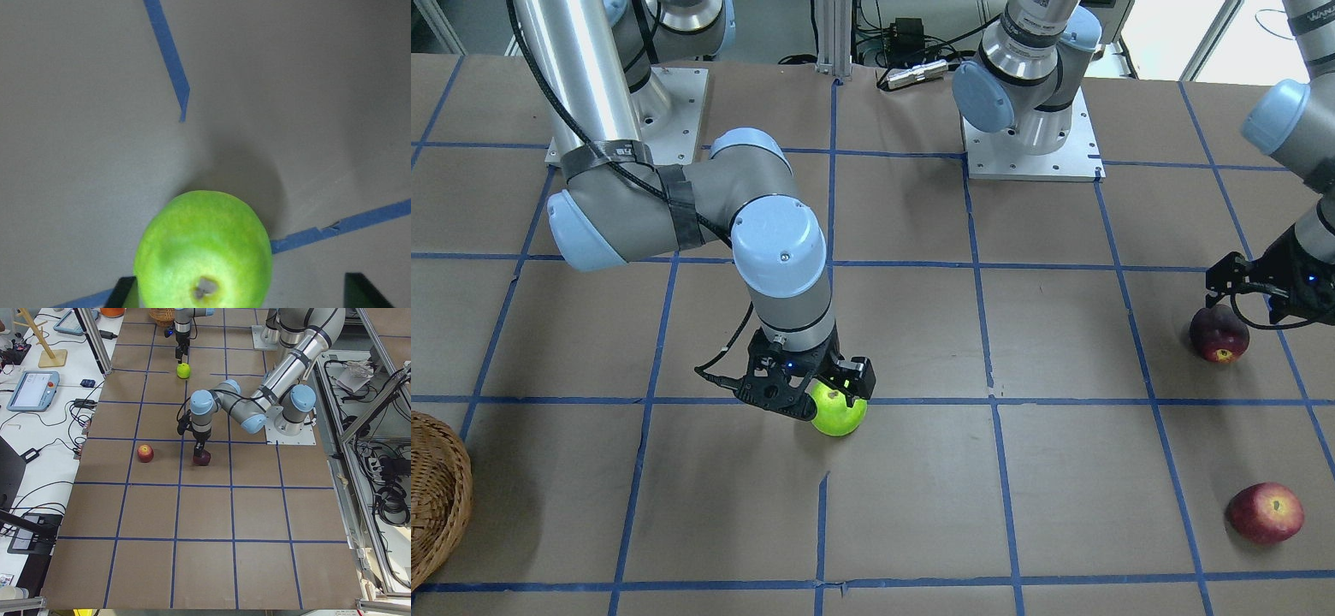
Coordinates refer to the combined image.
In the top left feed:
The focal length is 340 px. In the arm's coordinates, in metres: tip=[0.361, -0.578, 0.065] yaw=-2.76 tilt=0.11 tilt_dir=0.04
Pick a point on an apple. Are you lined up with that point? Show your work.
Apple: pixel (204, 262)
Where the gripper would land: (239, 278)
Error right in the image ≈ -0.017 m
Error up in the image ≈ 0.009 m
Image right, in the arm's axes = (cos(yaw), sin(yaw)) = (cos(-2.76), sin(-2.76)) = (-0.928, -0.372)
Image up, in the arm's axes = (-sin(yaw), cos(yaw)) = (0.372, -0.928)
Move = error right × image right + error up × image up = -0.017 × (-0.928, -0.372) + 0.009 × (0.372, -0.928) = (0.019, -0.002) m
Goal = tip + move = (0.361, -0.578) + (0.019, -0.002) = (0.380, -0.580) m
Length of the move = √(0.019² + (-0.002)²) = 0.019 m
Lined up (within 0.02 m)? 0.019 < 0.02, so yes
